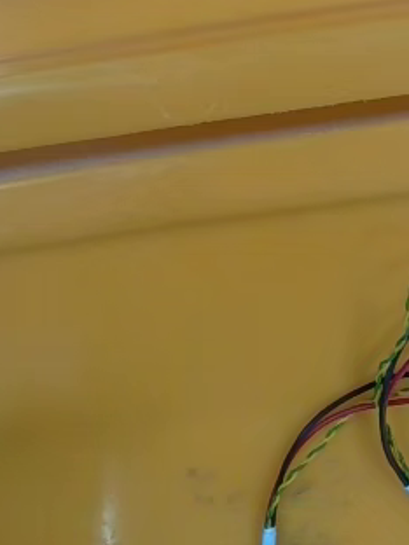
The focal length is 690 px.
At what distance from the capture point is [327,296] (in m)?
0.21

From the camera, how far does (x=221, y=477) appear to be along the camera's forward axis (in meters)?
0.24

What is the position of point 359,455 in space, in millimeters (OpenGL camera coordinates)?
(53, -62, -232)

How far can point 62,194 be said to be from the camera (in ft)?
0.48

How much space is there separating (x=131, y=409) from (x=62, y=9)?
127mm

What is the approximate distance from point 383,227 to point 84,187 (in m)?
0.10

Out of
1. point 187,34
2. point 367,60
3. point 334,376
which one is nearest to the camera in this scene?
point 367,60

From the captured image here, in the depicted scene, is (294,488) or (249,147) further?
(294,488)

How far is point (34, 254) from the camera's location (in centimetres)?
22.0

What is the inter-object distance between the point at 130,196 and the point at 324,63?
1.87 inches

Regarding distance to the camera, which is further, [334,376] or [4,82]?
[334,376]

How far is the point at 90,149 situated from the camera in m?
0.14

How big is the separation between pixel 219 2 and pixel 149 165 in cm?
7.3

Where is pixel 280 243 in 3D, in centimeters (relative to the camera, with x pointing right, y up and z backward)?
(2.3, 0.9, -21.1)

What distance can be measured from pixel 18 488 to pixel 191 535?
6.4 centimetres

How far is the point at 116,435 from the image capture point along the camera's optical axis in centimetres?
23.8

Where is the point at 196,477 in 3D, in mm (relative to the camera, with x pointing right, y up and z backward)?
(-3, -71, -240)

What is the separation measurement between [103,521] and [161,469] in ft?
0.10

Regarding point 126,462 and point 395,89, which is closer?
point 395,89

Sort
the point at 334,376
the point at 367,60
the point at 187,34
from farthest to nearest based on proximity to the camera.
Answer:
the point at 334,376
the point at 187,34
the point at 367,60

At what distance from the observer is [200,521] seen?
246mm

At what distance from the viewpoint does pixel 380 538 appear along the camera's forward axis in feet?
0.79

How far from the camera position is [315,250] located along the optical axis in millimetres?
211
